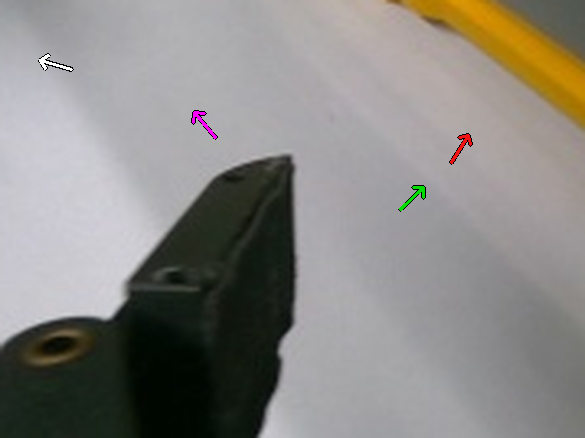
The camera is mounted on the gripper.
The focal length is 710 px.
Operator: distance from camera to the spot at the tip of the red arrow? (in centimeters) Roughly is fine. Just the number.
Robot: 23
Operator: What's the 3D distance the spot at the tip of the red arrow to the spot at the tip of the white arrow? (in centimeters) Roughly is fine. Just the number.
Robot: 20
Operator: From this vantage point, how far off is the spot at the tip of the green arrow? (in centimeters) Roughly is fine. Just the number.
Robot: 23
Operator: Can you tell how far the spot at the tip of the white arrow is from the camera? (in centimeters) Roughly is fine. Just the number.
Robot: 33
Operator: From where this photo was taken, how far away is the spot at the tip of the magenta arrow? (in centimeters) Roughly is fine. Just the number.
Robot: 28
